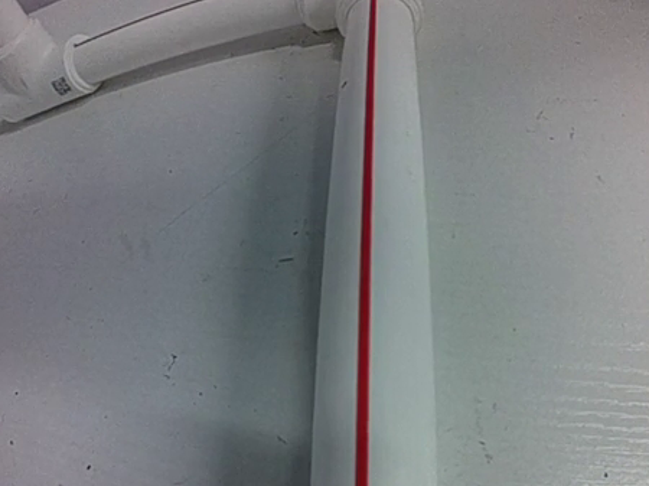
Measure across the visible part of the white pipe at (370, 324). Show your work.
Actual span ~ 2.4 cm
Edges: (321, 324), (430, 325)
Span in pixels = sqrt((430 - 321)**2 + (325 - 324)**2) = 109 px
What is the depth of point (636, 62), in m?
0.161
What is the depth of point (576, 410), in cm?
10.8
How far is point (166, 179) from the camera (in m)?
0.170
